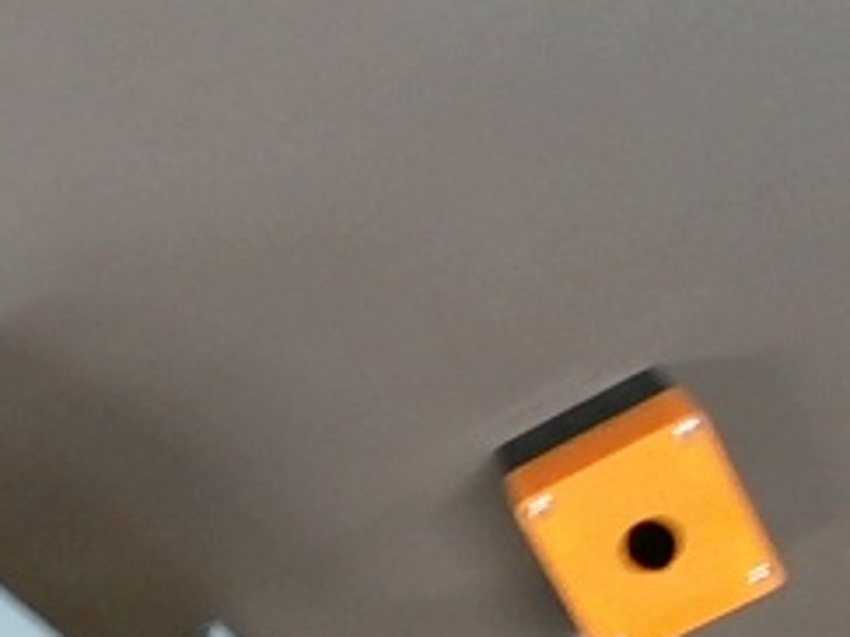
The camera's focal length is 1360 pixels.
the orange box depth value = 487 mm
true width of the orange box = 74 mm
